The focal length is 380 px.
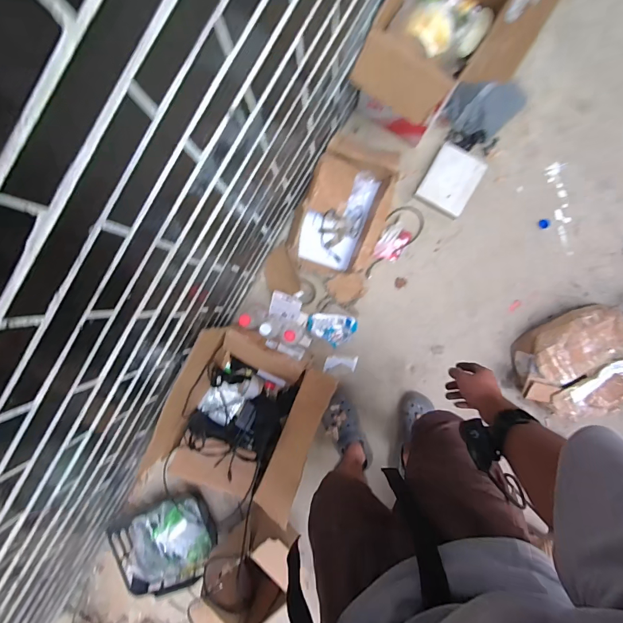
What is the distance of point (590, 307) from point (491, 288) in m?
0.274

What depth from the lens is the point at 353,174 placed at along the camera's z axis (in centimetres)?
111.4

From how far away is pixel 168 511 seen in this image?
117.5 cm

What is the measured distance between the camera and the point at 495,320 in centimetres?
122.4

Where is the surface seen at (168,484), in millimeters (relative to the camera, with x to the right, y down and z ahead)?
(-421, 511, 1135)

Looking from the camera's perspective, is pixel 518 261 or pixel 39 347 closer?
pixel 39 347

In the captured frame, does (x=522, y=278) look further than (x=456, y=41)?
Yes

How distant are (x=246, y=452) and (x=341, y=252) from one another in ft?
2.195

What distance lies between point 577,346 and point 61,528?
1.380m

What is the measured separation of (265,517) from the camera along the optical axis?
1.066 meters

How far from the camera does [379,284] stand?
122.7cm

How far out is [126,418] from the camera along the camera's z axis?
797 mm

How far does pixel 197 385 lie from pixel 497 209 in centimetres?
106.3

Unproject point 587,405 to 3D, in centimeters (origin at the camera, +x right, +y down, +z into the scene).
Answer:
(82.1, 27.9, 114.2)

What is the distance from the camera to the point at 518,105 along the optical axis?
1152mm

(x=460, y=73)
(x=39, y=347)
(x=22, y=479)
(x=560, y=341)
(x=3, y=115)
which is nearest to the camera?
(x=3, y=115)

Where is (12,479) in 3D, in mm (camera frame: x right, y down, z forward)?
(-400, 225, 514)

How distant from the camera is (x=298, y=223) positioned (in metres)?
1.154

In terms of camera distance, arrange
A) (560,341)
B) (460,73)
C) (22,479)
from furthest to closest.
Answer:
(560,341)
(460,73)
(22,479)

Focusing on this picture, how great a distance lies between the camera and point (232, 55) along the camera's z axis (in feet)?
1.497

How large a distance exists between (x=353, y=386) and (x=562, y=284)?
73.6 cm

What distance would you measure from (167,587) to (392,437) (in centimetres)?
82.4

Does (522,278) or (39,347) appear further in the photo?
(522,278)
